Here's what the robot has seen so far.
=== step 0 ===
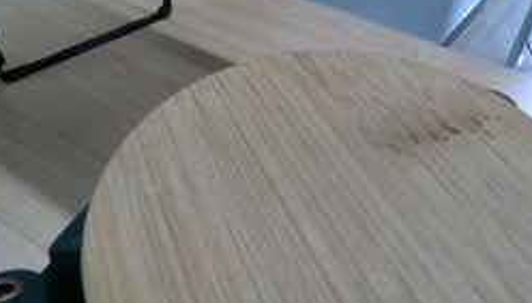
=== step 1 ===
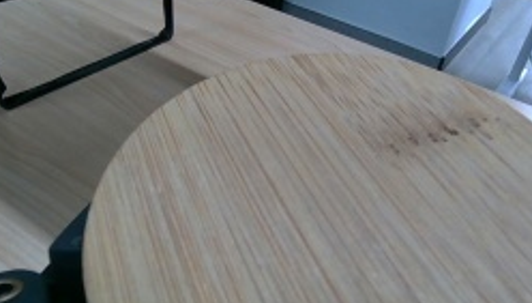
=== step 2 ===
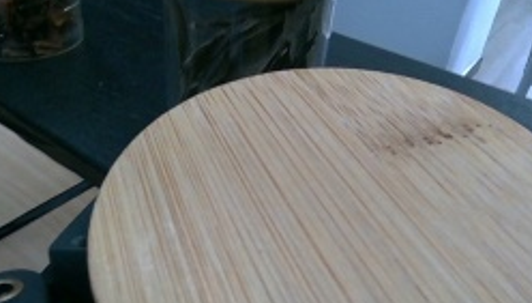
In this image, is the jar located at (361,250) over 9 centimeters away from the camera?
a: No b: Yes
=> a
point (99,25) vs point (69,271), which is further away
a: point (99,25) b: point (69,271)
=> a
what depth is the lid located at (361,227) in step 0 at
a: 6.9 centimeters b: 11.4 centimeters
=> a
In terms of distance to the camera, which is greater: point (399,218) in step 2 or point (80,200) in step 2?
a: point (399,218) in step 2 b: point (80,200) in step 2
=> b
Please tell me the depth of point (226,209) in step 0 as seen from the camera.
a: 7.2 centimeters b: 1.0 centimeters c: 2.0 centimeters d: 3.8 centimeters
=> a
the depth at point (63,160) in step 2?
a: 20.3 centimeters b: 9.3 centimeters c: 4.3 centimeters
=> a
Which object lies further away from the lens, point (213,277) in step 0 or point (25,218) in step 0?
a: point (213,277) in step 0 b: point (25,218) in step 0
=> b
